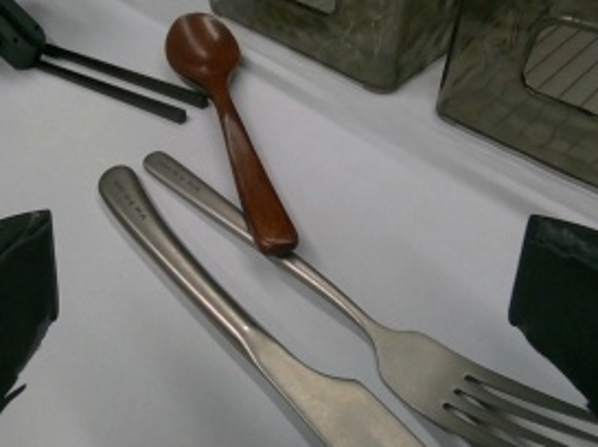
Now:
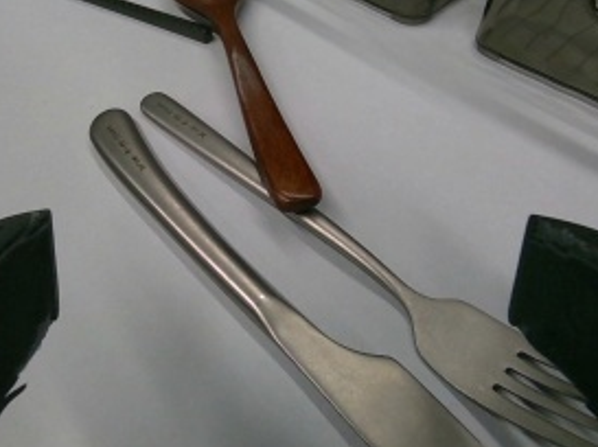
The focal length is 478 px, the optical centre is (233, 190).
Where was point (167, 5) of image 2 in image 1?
[169, 76]
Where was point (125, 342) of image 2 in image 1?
[126, 369]
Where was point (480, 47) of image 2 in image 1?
[440, 114]
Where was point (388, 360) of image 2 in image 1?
[355, 383]
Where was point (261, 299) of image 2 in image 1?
[245, 330]
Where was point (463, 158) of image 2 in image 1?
[423, 210]
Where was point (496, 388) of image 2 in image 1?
[445, 407]
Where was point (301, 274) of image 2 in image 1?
[280, 310]
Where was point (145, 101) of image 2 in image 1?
[148, 160]
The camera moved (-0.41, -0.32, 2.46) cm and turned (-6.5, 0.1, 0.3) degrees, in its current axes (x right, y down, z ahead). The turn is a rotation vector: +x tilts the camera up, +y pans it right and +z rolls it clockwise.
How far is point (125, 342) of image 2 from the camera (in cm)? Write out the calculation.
Match in image 1: (126, 369)
Lens distortion: small
With the camera's turn undone = (126, 369) rotated by (6.5, -0.1, -0.3) degrees = (130, 310)
Shift in y = 310 - 342 = -32 px
Pixels from centre = 310 - 190 = 120 px
Depth = (focal length * move down - pixels from centre * move ahead) / shift = (478 * (-0.32) - 120 * 2.46) / (-32) = (-152.96 - 295.2) / (-32) = -448.16 / (-32) = 14.0 cm
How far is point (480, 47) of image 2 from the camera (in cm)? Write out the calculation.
Match in image 1: (440, 114)
Lens distortion: small
With the camera's turn undone = (440, 114) rotated by (6.5, -0.1, -0.3) degrees = (444, 56)
Shift in x = 444 - 480 = -36 px
Pixels from centre = 444 - 233 = 211 px
Depth = (focal length * move right - pixels from centre * move ahead) / shift = (478 * (-0.41) - 211 * 2.46) / (-36) = (-195.98 - 519.06) / (-36) = -715.04 / (-36) = 19.9 cm
